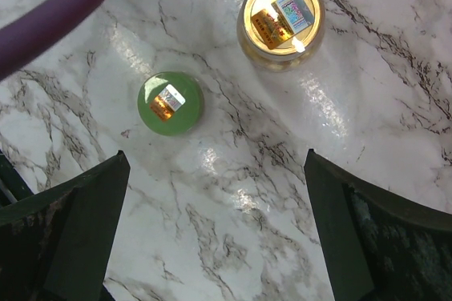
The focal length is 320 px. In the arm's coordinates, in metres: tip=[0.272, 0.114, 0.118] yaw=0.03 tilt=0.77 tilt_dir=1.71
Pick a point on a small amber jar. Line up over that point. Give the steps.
Small amber jar: pixel (282, 21)
Where the gripper would land: (235, 131)
Error right in the picture ~ 0.032 m
Error up in the picture ~ 0.065 m
Picture right, in the arm's axes = (cos(yaw), sin(yaw)) = (cos(0.03), sin(0.03)) = (1.000, 0.030)
Picture up, in the arm's axes = (-sin(yaw), cos(yaw)) = (-0.030, 1.000)
Move = error right * picture right + error up * picture up = 0.032 * (1.000, 0.030) + 0.065 * (-0.030, 1.000) = (0.030, 0.066) m
New position = tip + move = (0.272, 0.114) + (0.030, 0.066) = (0.302, 0.180) m
Length of the move = sqrt(0.030**2 + 0.066**2) = 0.072 m
Already lined up (within 0.02 m)? 0.072 >= 0.02, so no
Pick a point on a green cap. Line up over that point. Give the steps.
Green cap: pixel (171, 103)
Where the gripper would land: (235, 131)
Error right in the picture ~ -0.046 m
Error up in the picture ~ 0.023 m
Picture right, in the arm's axes = (cos(yaw), sin(yaw)) = (cos(0.03), sin(0.03)) = (1.000, 0.030)
Picture up, in the arm's axes = (-sin(yaw), cos(yaw)) = (-0.030, 1.000)
Move = error right * picture right + error up * picture up = -0.046 * (1.000, 0.030) + 0.023 * (-0.030, 1.000) = (-0.047, 0.022) m
New position = tip + move = (0.272, 0.114) + (-0.047, 0.022) = (0.225, 0.136) m
Length of the move = sqrt((-0.047)**2 + 0.022**2) = 0.052 m
Already lined up (within 0.02 m)? 0.052 >= 0.02, so no
